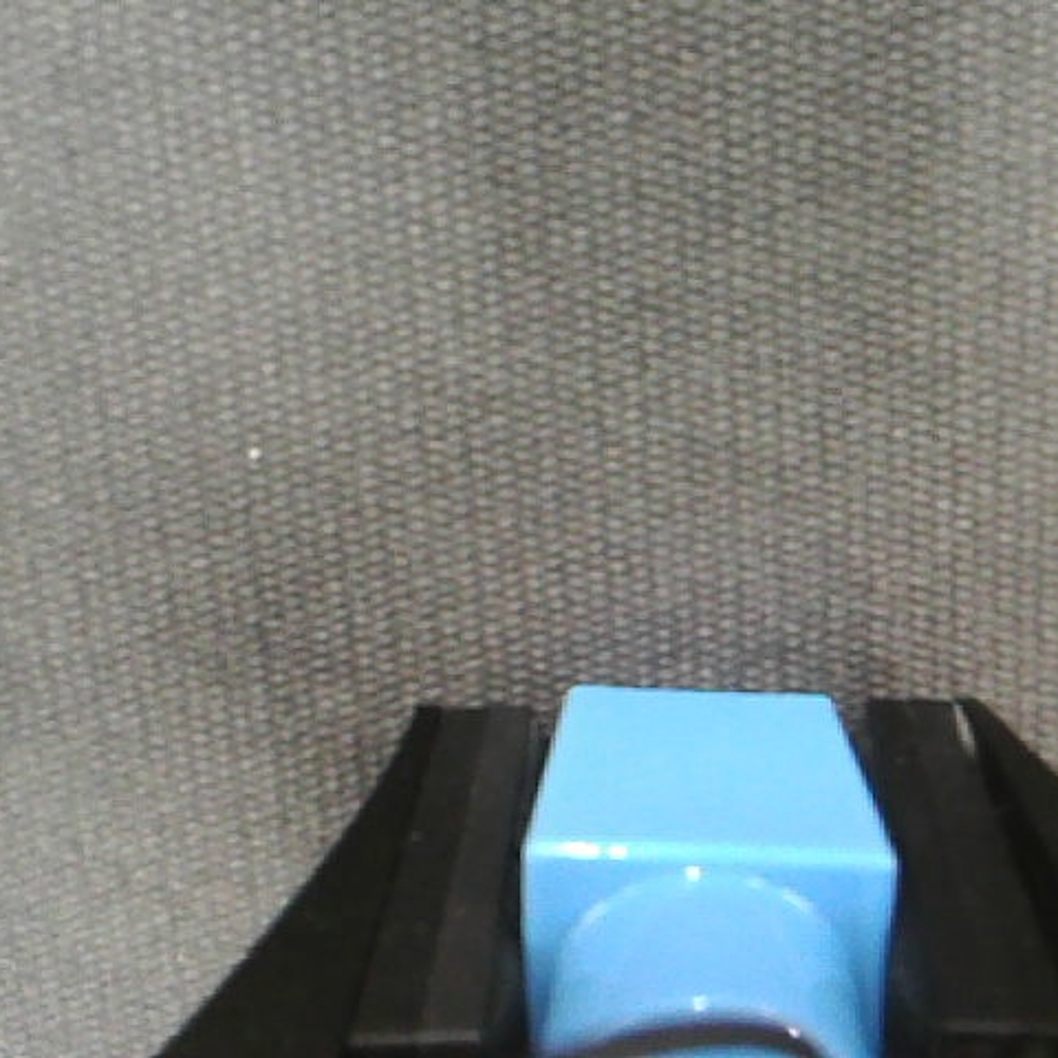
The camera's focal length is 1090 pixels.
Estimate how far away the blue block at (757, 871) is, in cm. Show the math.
Actual size ≈ 2.9 cm
Endpoints: (521, 871), (898, 871)
Apparent size = 898 − 521 = 377 px
Distance = focal length × actual size ÷ apparent size = 1090 × 2.9 ÷ 377 = 8.4 cm
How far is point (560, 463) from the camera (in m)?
0.124
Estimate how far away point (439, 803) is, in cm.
9.3
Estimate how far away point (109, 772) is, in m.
0.133
